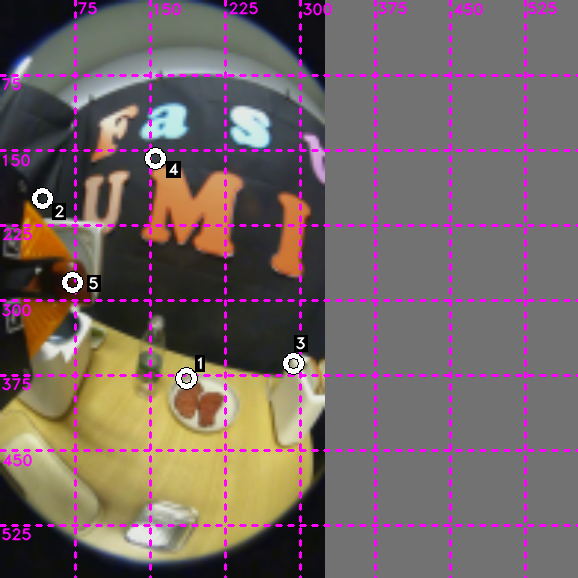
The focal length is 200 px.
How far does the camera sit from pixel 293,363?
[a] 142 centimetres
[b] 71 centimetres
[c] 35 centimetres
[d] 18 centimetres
c
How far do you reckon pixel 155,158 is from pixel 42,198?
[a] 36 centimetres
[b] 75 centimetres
b
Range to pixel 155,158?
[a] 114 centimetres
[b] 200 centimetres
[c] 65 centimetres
c
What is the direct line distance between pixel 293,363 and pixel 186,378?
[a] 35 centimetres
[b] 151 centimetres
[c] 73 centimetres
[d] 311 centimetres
a
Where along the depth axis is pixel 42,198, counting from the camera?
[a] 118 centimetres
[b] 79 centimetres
b
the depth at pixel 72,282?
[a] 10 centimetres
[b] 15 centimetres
a
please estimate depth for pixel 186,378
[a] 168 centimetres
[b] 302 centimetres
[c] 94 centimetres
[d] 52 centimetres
d
